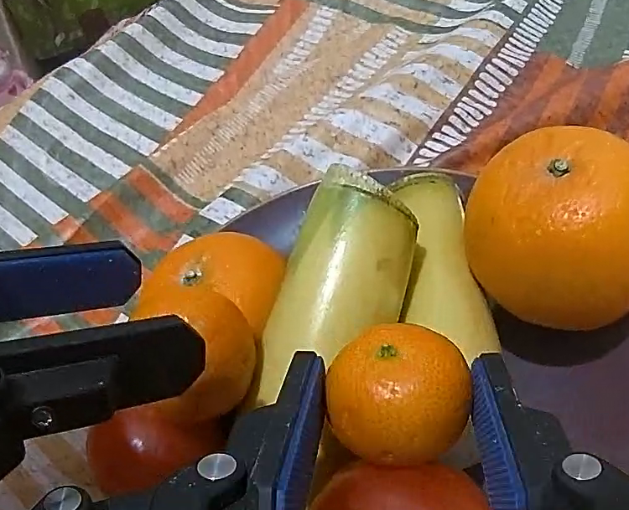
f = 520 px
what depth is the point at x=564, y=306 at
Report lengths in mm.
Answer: 137 millimeters
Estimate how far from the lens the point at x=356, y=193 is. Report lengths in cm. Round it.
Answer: 15 centimeters
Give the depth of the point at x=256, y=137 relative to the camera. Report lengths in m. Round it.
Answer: 0.30 meters
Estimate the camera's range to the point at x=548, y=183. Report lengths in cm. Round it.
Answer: 14 centimeters
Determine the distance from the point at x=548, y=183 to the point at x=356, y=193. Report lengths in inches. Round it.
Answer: 2 inches
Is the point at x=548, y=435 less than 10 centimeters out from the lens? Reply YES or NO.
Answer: YES
